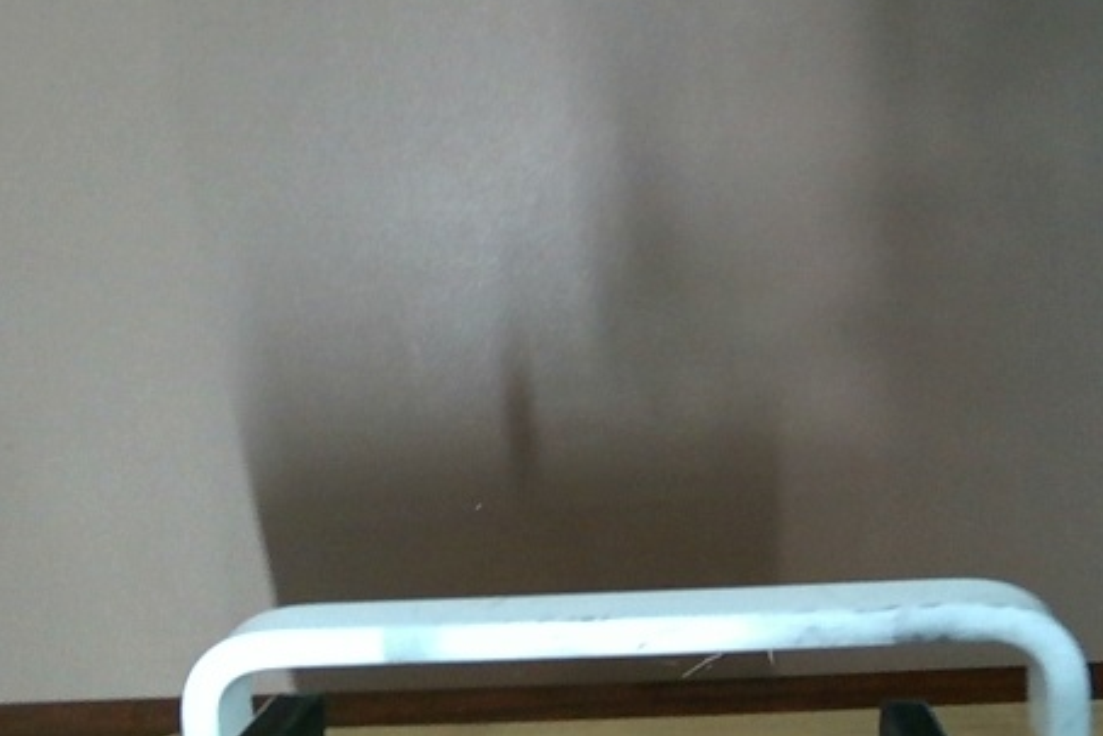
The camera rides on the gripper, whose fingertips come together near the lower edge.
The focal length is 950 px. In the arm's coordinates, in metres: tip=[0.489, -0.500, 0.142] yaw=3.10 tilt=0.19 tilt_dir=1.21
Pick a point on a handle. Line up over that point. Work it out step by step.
Handle: pixel (632, 630)
Where the gripper would land: (658, 435)
Offset right in the image ≈ 0.004 m
Offset up in the image ≈ 0.013 m, after correcting for the viewing angle (in raw pixels, the point is below the landing spot)
Image right, in the arm's axes = (cos(yaw), sin(yaw)) = (cos(3.10), sin(3.10)) = (-0.999, 0.042)
Image up, in the arm's axes = (-sin(yaw), cos(yaw)) = (-0.042, -0.999)
Move = offset right × image right + offset up × image up = 0.004 × (-0.999, 0.042) + 0.013 × (-0.042, -0.999) = (-0.005, -0.013) m
New position = tip + move = (0.489, -0.500) + (-0.005, -0.013) = (0.484, -0.513) m
Length of the move = √((-0.005)² + (-0.013)²) = 0.014 m
Lined up to begin with (within 0.02 m)? 0.014 < 0.02, so yes
